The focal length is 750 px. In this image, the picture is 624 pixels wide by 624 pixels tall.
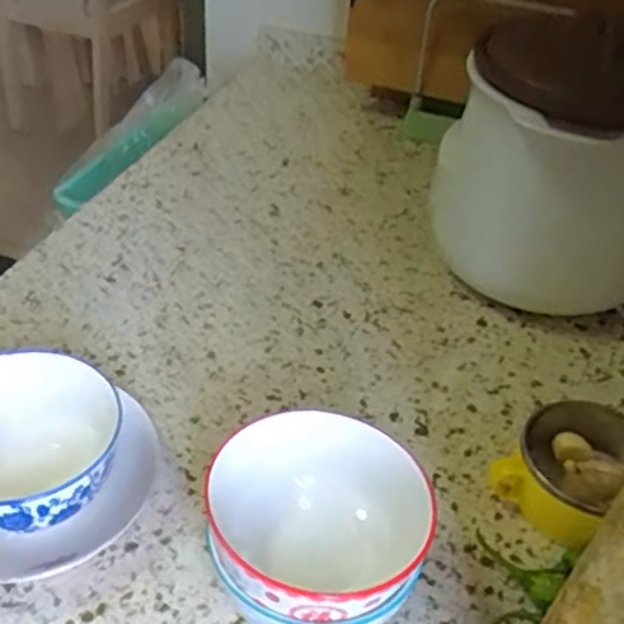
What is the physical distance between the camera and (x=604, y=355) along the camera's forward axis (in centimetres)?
65.3

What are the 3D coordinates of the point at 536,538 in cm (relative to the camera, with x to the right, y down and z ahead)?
(15.3, 15.4, 50.6)

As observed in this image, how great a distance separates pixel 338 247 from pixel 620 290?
0.875ft

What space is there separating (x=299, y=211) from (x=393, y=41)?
0.253 meters

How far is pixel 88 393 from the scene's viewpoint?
1.612ft

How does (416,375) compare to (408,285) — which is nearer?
(416,375)

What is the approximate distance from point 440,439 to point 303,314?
0.569 feet

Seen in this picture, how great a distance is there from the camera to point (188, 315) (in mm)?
656

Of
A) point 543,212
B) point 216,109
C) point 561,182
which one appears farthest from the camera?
point 216,109

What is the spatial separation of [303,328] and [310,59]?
54.4 cm

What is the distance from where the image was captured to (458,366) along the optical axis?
628mm

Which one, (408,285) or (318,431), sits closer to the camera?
(318,431)

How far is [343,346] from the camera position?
641 mm

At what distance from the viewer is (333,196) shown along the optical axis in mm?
820

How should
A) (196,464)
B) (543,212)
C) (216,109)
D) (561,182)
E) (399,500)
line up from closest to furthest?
(399,500), (196,464), (561,182), (543,212), (216,109)

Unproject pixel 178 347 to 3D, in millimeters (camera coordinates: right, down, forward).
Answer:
(-112, 30, 622)

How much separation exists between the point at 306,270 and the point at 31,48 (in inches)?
83.13

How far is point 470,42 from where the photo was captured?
0.827m

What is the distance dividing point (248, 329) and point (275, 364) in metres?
0.047

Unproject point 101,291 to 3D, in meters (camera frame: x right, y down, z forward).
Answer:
(-0.190, -0.018, 0.669)

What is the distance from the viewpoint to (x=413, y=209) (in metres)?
0.812

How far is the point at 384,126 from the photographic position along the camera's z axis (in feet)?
3.106

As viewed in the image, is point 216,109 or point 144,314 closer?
point 144,314
